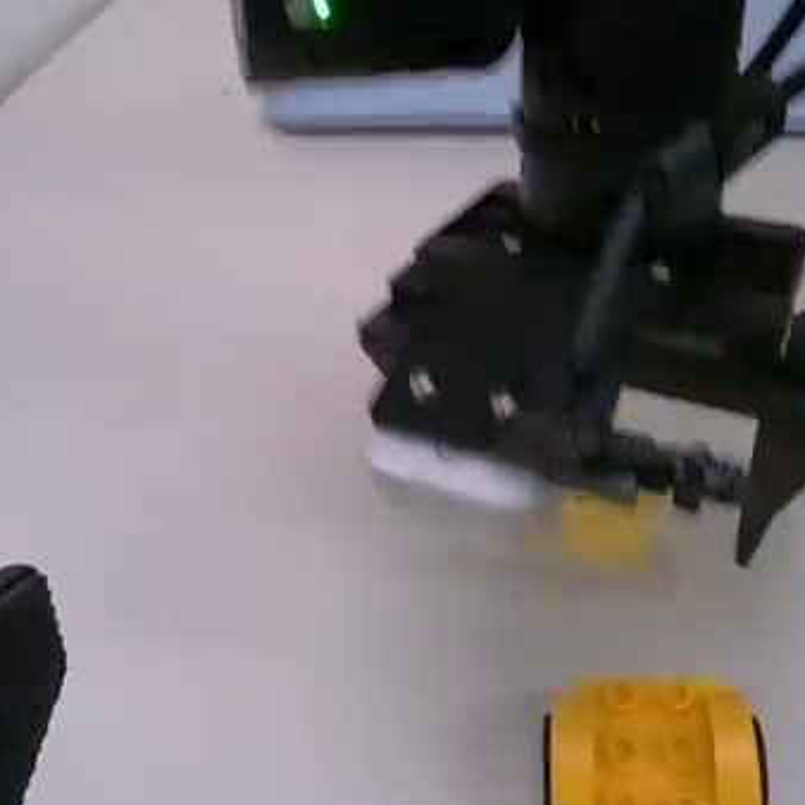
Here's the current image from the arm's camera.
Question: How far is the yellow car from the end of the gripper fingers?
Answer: Around 19.0 cm, I'd say.

